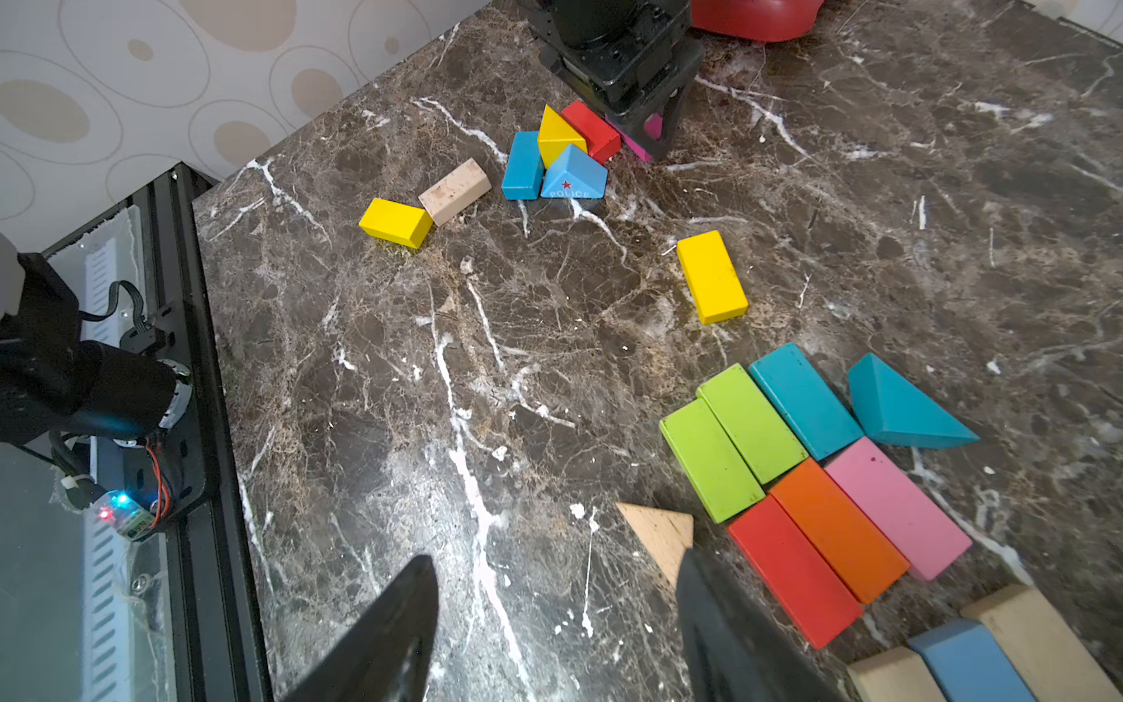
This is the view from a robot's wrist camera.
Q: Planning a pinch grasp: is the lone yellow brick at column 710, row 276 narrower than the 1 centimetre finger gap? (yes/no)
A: No
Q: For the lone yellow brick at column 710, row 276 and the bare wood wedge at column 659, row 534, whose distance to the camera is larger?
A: The lone yellow brick
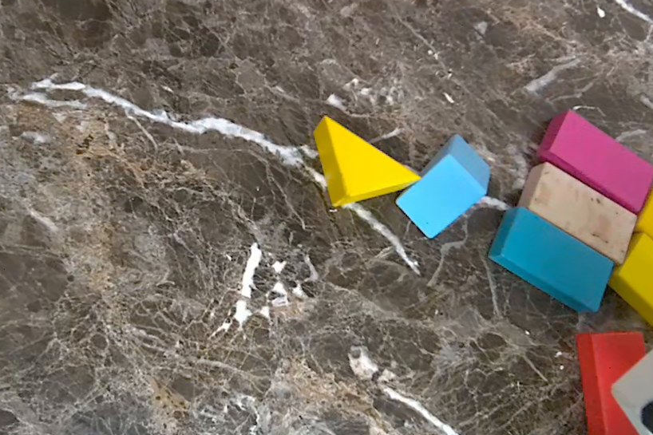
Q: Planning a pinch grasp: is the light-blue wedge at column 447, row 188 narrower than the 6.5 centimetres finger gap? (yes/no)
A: Yes
